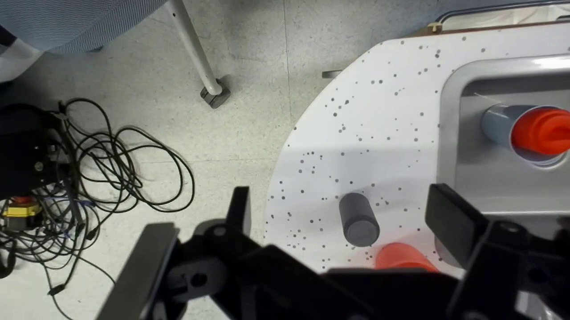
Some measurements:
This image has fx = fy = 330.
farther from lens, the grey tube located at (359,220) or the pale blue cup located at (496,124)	The pale blue cup.
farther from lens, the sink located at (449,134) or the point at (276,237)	The point at (276,237).
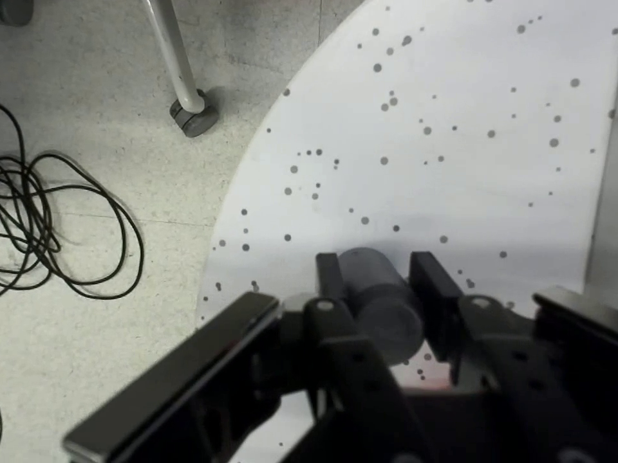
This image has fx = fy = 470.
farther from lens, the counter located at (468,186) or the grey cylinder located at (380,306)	The counter.
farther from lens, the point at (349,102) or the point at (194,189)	The point at (194,189).
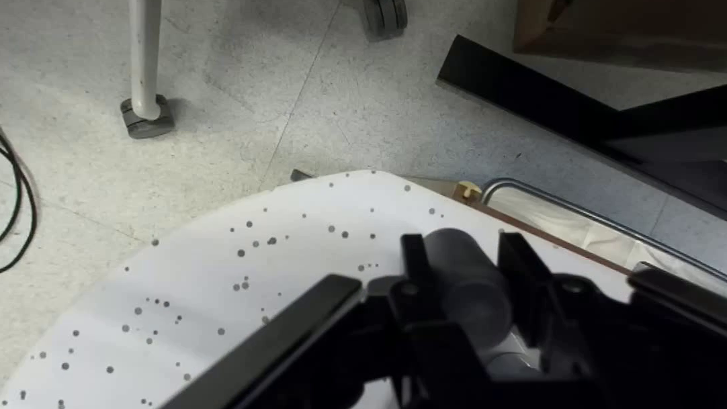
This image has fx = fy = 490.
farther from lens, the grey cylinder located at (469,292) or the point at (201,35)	The point at (201,35).
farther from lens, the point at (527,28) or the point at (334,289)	The point at (527,28).
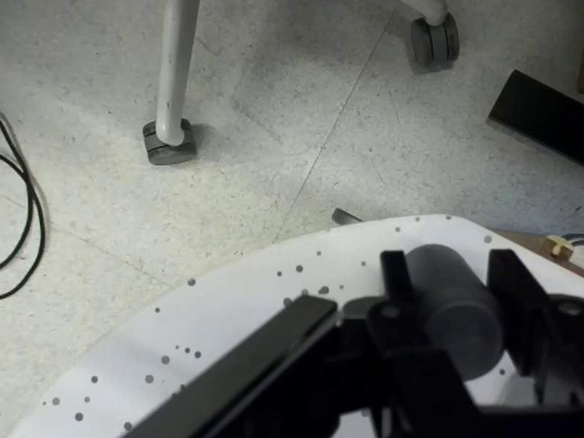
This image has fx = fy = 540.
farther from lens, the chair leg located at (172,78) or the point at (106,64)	The point at (106,64).
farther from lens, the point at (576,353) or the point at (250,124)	The point at (250,124).
